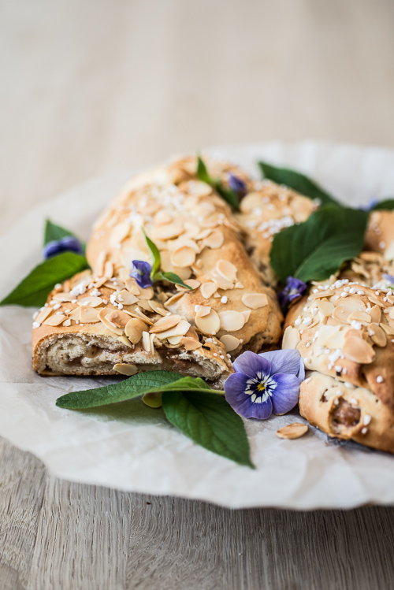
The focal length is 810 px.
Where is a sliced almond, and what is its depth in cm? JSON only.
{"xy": [175, 330], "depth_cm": 39.6}
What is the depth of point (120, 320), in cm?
39.7
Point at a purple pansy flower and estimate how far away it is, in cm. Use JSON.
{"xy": [265, 383], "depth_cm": 39.5}
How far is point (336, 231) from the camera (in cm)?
46.9
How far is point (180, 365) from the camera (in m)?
0.401
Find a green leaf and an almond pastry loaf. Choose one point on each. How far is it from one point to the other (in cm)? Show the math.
Green leaf: pixel (131, 390), depth ~ 38.3 cm
Almond pastry loaf: pixel (160, 309), depth ~ 41.2 cm
Difference across the image ~ 4.0 cm
Depth difference = 41.2 - 38.3 = 2.9 cm
Straight-line distance = sqrt(difference across the image**2 + depth difference**2) = sqrt(4.0**2 + 2.9**2) = 4.9 cm
